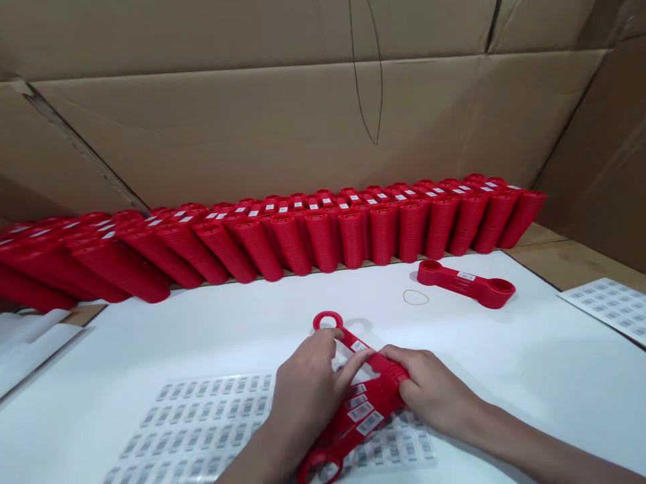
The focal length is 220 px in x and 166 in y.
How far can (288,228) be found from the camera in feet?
1.31

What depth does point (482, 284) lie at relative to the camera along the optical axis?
312mm

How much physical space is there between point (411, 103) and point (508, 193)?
0.30m

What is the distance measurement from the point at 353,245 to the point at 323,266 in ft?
0.30

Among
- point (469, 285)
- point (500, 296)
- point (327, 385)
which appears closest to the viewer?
point (327, 385)

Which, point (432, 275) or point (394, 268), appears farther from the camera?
point (394, 268)

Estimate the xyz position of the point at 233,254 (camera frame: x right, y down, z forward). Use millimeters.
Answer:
(-169, 31, 449)

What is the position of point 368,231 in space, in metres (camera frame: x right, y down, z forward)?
(0.090, -0.027, 0.426)

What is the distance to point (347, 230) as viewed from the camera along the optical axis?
403 millimetres

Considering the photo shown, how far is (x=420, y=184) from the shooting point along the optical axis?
0.47 m

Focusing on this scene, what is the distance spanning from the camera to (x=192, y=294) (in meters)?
0.50

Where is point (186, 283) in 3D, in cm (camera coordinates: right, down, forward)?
(-28.1, 11.6, 50.4)

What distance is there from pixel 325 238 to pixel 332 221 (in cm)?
4.5

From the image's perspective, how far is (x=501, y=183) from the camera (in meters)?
0.42

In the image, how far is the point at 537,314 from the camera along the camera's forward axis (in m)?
0.29

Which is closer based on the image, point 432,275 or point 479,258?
point 432,275

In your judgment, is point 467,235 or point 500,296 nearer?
point 500,296

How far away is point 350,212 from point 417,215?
4.89 inches

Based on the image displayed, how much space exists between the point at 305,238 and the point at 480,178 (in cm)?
44.3

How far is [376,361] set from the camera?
0.806ft

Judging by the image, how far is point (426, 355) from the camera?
21.9 centimetres

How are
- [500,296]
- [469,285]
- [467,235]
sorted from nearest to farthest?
[500,296], [469,285], [467,235]

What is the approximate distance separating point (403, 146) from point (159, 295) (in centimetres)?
65.4
